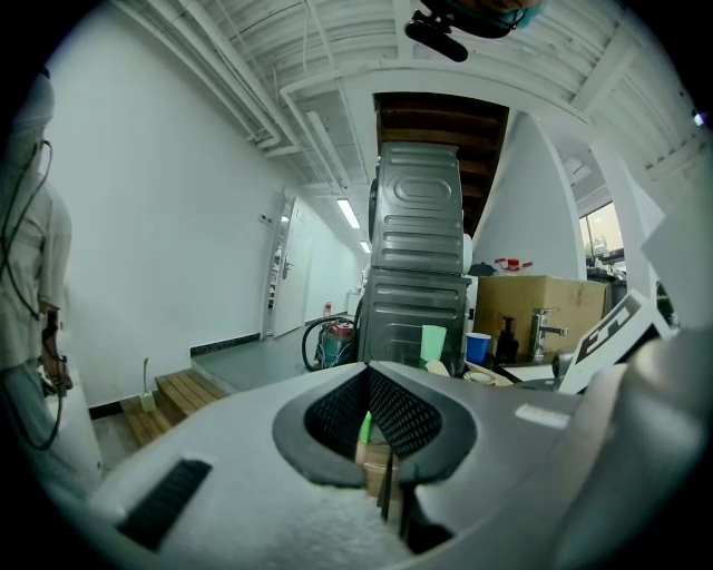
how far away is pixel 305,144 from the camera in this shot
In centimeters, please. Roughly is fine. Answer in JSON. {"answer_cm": 158}
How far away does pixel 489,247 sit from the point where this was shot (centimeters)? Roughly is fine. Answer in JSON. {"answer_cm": 177}
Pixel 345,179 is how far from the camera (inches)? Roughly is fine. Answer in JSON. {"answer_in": 86}
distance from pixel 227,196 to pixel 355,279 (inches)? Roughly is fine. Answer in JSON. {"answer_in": 134}
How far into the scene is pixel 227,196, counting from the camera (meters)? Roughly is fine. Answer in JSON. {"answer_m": 1.24}
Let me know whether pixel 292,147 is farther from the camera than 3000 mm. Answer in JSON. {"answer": false}
